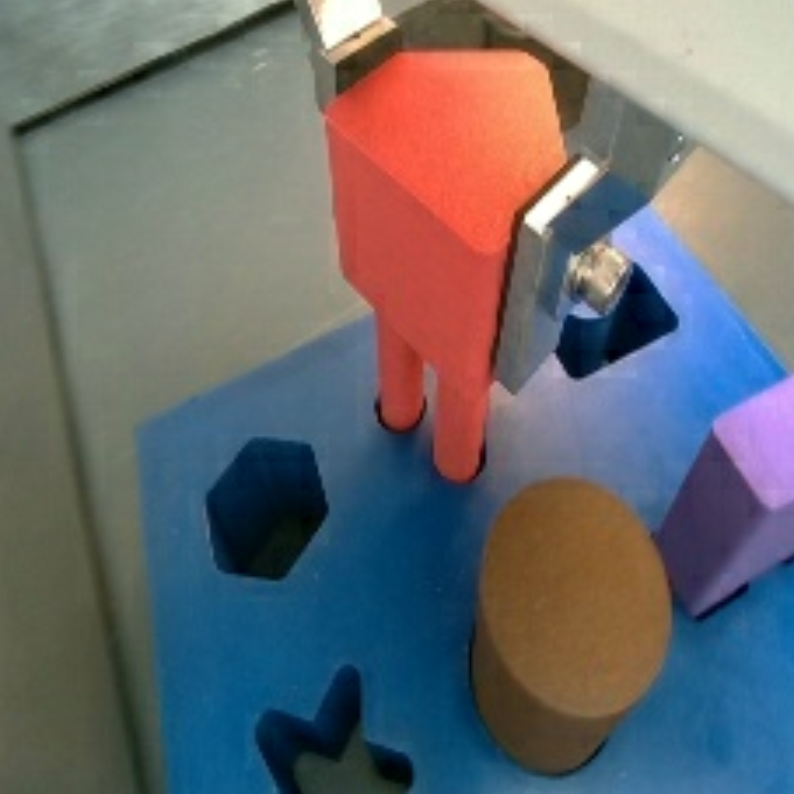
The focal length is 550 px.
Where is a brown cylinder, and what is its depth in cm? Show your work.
Pixel: (568, 627)
Opposite edges: (477, 626), (669, 626)
Apparent size = 669 - 477 = 192 px
True size ≈ 4.0 cm
Distance from the camera = focal length * true size / apparent size = 550 * 4.0 / 192 = 11.5 cm
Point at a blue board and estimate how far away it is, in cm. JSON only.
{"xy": [183, 676], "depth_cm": 16.2}
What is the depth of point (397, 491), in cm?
18.5
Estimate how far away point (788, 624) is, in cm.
15.9
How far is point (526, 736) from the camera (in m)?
0.123
